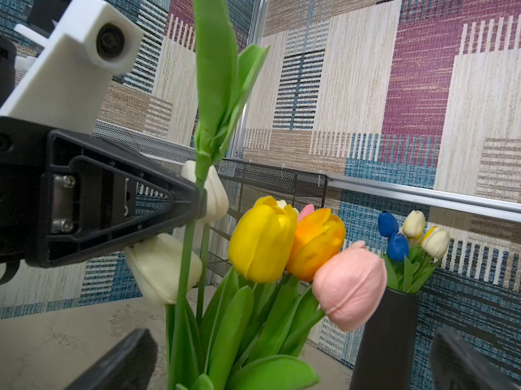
Query: Using a camera frame where z increases straight out from the lens, is the z value of the black vase seen at (381, 378) larger than that of the white tulip seen at (153, 256)?
a) no
b) yes
Result: b
Query: Would cropping away the left half of this picture keep the pink tulip seen at (349, 281) in view?
a) no
b) yes
Result: b
Query: For someone standing behind the camera and looking the same way, is the blue tulip seen at (387, 222) to their left or right?
a) left
b) right
Result: b
Query: If depth keying removed only the more distant of the pink tulip seen at (349, 281) and the blue tulip seen at (387, 222), would the blue tulip seen at (387, 222) disappear from the picture?
a) no
b) yes
Result: b
Query: Assuming they are the same real size, which would fill less of this camera's frame, the blue tulip seen at (387, 222) or the pink tulip seen at (349, 281)?
a) the pink tulip
b) the blue tulip
Result: b
Query: Working leftmost-first in the camera view, which should be grasped before the other, the white tulip seen at (153, 256) or the black vase seen at (381, 378)?
a) the white tulip
b) the black vase
Result: a
